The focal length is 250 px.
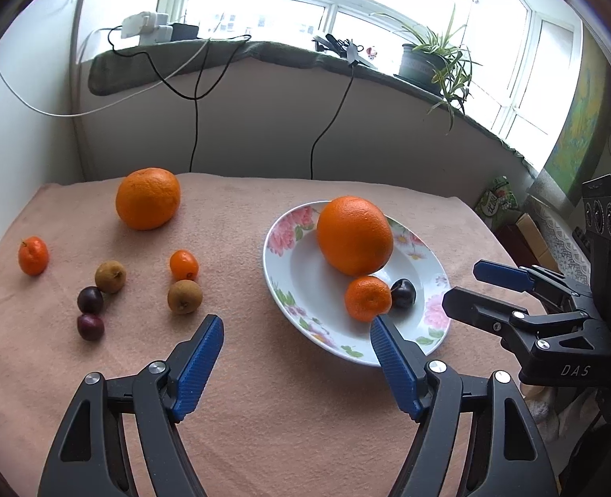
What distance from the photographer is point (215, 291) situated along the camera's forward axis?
18.6cm

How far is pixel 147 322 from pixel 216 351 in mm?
93

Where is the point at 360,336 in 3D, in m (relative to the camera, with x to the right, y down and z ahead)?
(0.042, 0.067, 0.174)

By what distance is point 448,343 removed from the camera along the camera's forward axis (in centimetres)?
19.2

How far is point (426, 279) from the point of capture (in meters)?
0.222

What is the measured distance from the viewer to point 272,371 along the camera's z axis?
0.490ft

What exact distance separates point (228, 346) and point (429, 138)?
60.1 cm

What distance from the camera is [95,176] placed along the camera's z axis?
35.2 centimetres

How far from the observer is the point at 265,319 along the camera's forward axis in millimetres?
180

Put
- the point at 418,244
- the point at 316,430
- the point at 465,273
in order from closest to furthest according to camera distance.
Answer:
1. the point at 316,430
2. the point at 418,244
3. the point at 465,273

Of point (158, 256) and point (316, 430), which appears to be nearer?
point (316, 430)

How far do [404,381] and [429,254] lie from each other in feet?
0.636

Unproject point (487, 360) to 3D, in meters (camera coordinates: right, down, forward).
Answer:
(0.192, 0.115, 0.182)

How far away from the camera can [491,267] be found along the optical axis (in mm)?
166

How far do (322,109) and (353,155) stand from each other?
126mm

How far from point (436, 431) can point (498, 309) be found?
0.086 meters

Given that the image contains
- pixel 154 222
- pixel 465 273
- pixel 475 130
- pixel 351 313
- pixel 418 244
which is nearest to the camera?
pixel 351 313

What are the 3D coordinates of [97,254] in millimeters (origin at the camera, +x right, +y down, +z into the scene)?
(-201, 4, 174)

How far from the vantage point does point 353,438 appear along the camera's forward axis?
122 mm

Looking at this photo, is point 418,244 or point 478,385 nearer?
point 478,385

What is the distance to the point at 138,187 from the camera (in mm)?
182

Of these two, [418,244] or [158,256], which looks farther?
[418,244]

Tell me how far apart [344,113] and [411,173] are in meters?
0.257
